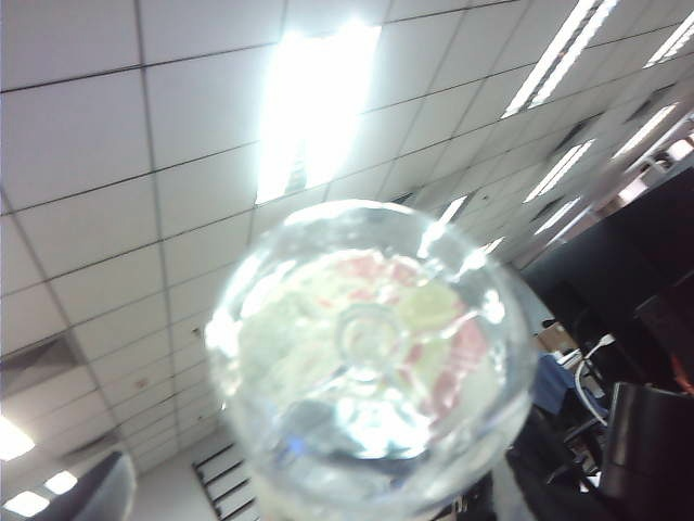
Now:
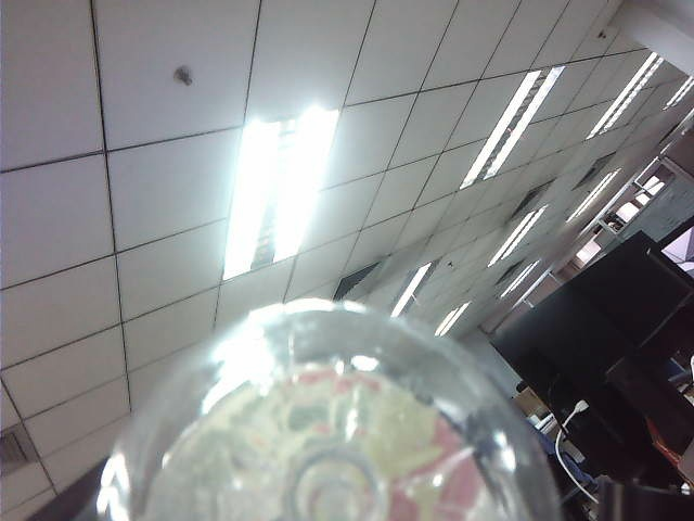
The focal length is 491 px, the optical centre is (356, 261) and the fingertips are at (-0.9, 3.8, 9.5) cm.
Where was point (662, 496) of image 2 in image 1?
[672, 398]
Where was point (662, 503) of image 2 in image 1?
[671, 405]
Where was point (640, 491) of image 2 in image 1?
[651, 393]
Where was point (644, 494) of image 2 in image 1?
[655, 396]
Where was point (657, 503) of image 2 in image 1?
[666, 405]
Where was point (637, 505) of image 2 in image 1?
[646, 405]
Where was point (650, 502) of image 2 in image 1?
[659, 404]
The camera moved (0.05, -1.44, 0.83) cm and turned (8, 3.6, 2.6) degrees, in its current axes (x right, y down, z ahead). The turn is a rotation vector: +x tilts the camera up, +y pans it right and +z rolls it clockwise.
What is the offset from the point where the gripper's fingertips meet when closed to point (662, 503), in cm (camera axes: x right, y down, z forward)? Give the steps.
Match in image 1: (671, 405)
Lens distortion: small
Without the rotation = (671, 405) rotated by (-8, -3.6, -2.6) degrees = (651, 462)
Parallax in y = 462 − 503 = -41 px
Pixels from centre = 462 − 261 = 201 px
Depth = (focal length × move down − pixels from centre × move ahead) ÷ parallax = (491 × (-1.44) − 201 × 0.83) ÷ (-41) = (-707.04 − 166.83) ÷ (-41) = -873.87 ÷ (-41) = 21.3 cm
Right of the camera = (x − centre x) × depth ÷ focal length = (662 − 356) × 21.3 ÷ 491 = 13.3 cm
Down from the camera = (y − centre y) × depth ÷ focal length = (503 − 261) × 21.3 ÷ 491 = 10.5 cm
Offset = (right, down, depth) − fingertips = (13.3, 10.5, 21.3) − (-0.9, 3.8, 9.5) = (14.2, 6.7, 11.8) cm
Is that point where the fingertips would close? no
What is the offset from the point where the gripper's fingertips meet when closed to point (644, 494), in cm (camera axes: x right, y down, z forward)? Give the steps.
Match in image 1: (655, 396)
Lens distortion: small
Without the rotation = (655, 396) rotated by (-8, -3.6, -2.6) degrees = (634, 453)
Parallax in y = 453 − 494 = -41 px
Pixels from centre = 453 − 261 = 192 px
Depth = (focal length × move down − pixels from centre × move ahead) ÷ parallax = (491 × (-1.44) − 192 × 0.83) ÷ (-41) = (-707.04 − 159.36) ÷ (-41) = -866.4 ÷ (-41) = 21.1 cm
Right of the camera = (x − centre x) × depth ÷ focal length = (644 − 356) × 21.1 ÷ 491 = 12.4 cm
Down from the camera = (y − centre y) × depth ÷ focal length = (494 − 261) × 21.1 ÷ 491 = 10.0 cm
Offset = (right, down, depth) − fingertips = (12.4, 10.0, 21.1) − (-0.9, 3.8, 9.5) = (13.3, 6.2, 11.6) cm
Is that point where the fingertips would close? no
